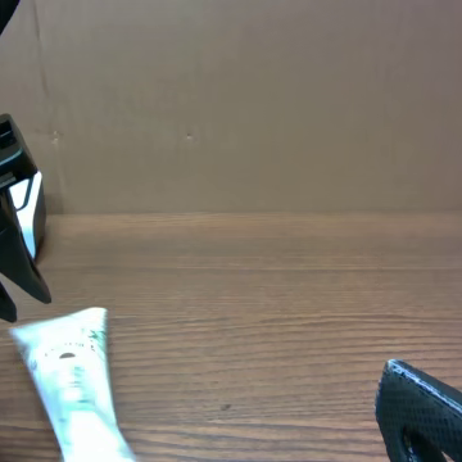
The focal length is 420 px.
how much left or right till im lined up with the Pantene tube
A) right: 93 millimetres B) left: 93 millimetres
B
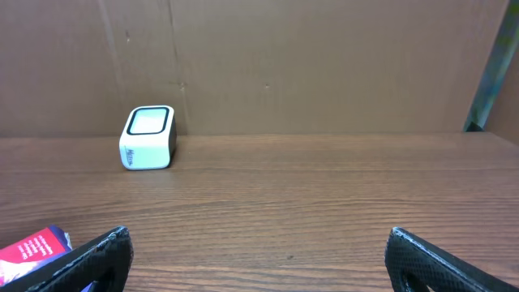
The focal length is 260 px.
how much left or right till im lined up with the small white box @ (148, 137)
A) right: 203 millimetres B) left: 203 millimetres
B
